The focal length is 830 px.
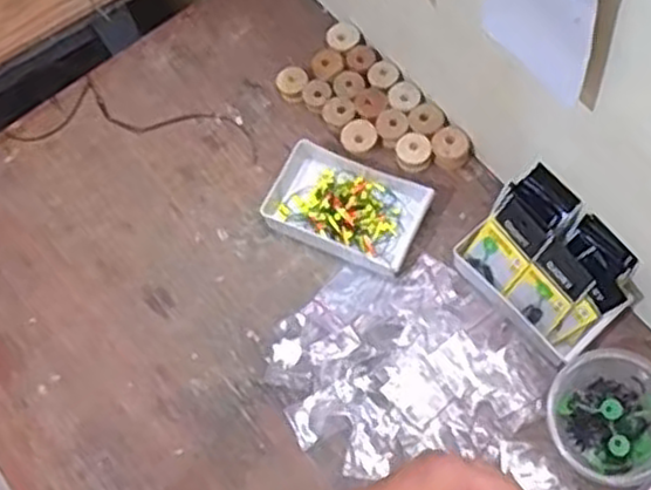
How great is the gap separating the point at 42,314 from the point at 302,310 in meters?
0.24

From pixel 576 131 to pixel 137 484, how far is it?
463 mm

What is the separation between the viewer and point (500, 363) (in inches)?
27.71

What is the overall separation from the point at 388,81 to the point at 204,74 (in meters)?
0.19

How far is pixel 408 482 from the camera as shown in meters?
0.53

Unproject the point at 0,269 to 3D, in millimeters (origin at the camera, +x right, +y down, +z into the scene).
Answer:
(-302, 21, 819)

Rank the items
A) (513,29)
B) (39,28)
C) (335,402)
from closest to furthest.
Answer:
(513,29) → (335,402) → (39,28)

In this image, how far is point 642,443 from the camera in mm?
658

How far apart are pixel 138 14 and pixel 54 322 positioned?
38.1 cm

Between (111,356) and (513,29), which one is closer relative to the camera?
(513,29)

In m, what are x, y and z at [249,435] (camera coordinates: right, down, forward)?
(-0.062, 0.159, 0.726)

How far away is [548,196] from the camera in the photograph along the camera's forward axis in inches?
27.30

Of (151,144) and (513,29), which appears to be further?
(151,144)

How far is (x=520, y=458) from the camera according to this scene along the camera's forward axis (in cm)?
68.5

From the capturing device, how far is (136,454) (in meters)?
0.73

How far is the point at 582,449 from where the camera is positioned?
0.67m

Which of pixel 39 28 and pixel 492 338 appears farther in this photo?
pixel 39 28

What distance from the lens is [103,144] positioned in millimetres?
849

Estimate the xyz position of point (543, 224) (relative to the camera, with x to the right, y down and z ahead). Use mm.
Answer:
(185, -17, 692)

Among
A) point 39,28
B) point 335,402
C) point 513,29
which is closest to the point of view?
point 513,29

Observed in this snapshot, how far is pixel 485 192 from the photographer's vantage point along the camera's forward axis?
787 millimetres

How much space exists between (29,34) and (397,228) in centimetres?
39.3

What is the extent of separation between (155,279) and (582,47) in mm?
466
